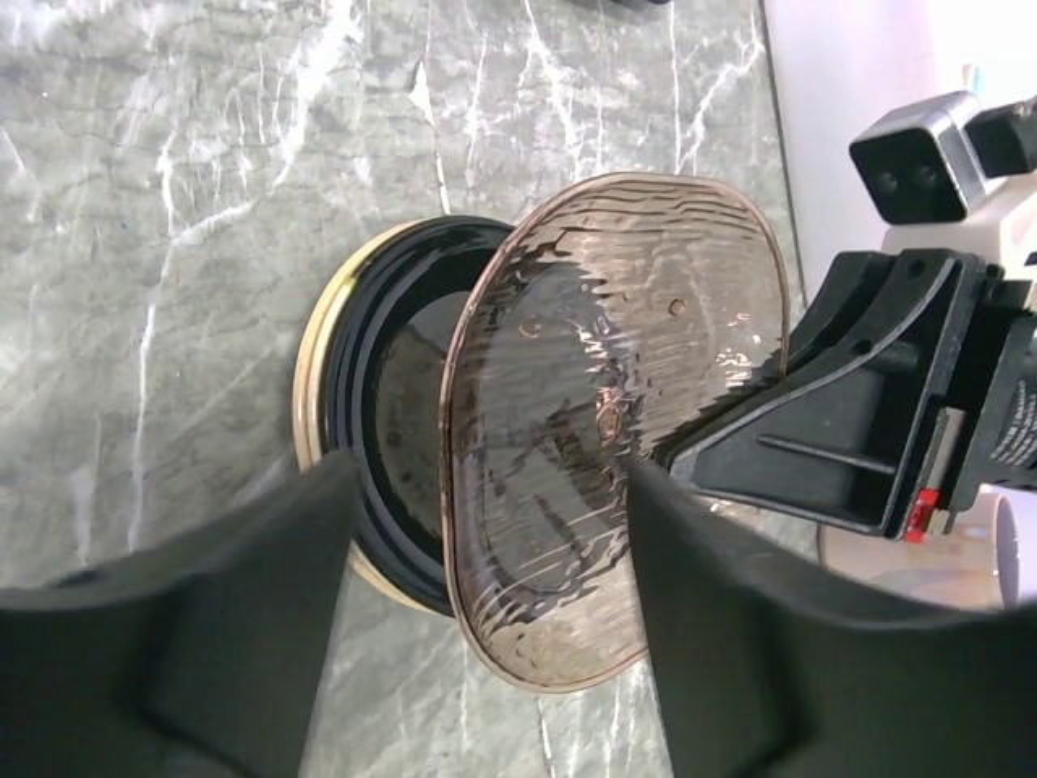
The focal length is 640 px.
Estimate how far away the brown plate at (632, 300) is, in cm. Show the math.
True size ≈ 14.0 cm
Opposite edges: (476, 652), (691, 178)
Size in the image = √((691 - 476)² + (652 - 178)²) = 520 px
Distance = focal length × true size / size in the image = 640 × 14.0 / 520 = 17.2 cm
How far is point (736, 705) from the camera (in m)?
0.073
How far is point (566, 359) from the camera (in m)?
0.170
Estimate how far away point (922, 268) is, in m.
0.214
